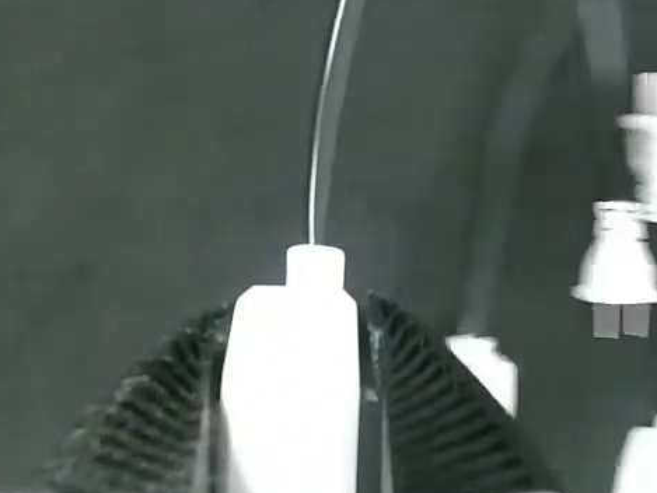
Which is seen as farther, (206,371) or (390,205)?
(390,205)

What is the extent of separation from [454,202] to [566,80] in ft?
0.194

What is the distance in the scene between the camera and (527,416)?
268 mm

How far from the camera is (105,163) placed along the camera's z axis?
21.5 centimetres

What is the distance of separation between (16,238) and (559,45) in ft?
0.658

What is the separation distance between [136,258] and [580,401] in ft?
0.620

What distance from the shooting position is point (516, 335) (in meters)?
0.256

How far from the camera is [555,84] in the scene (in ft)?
0.751

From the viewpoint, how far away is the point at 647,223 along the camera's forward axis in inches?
9.85

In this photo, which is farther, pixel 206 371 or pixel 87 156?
pixel 87 156

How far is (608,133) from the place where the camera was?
0.779ft

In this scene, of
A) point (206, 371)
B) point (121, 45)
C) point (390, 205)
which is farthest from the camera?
point (390, 205)

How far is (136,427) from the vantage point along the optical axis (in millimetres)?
95

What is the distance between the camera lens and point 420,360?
0.111 meters

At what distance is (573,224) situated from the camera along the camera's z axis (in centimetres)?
24.6

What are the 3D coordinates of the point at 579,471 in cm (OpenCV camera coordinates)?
(10.9, 9.8, 27.9)

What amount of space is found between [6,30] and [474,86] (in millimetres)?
155

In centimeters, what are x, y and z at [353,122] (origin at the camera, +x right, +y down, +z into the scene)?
(0.9, -4.4, 22.3)

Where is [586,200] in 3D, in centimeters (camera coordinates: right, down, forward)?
(9.9, -1.8, 24.4)

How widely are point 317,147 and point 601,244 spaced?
11.8 centimetres

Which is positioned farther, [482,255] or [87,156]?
[482,255]

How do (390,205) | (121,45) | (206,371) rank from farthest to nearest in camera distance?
(390,205) → (121,45) → (206,371)

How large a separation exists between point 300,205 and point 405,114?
0.050 m
